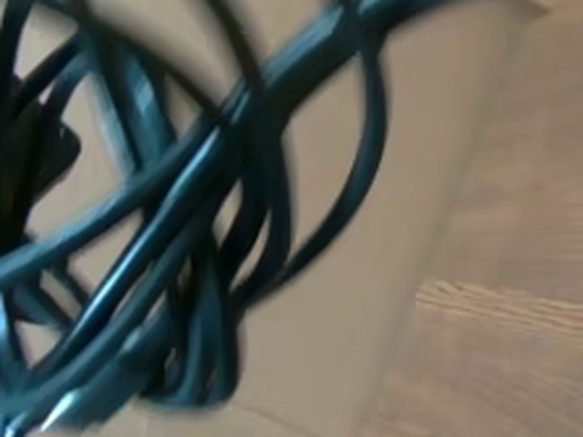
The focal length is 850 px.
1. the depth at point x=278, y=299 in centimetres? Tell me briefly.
Along the camera's viewing axis, point x=278, y=299 is 103.4 centimeters out.
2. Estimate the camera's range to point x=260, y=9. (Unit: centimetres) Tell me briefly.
The depth at point x=260, y=9 is 103.7 centimeters.
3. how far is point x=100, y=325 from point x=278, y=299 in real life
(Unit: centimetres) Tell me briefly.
Point x=278, y=299 and point x=100, y=325 are 88.1 centimeters apart.
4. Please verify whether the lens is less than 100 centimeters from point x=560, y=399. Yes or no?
yes
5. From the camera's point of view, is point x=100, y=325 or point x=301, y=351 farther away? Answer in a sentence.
Of point x=301, y=351 and point x=100, y=325, the more distant from the viewpoint is point x=301, y=351.
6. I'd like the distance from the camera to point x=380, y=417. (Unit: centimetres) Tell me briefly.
In camera coordinates, point x=380, y=417 has a depth of 100.7 centimeters.
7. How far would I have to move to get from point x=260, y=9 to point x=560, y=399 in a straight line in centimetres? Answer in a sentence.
The direct distance between point x=260, y=9 and point x=560, y=399 works out to 59.5 centimeters.
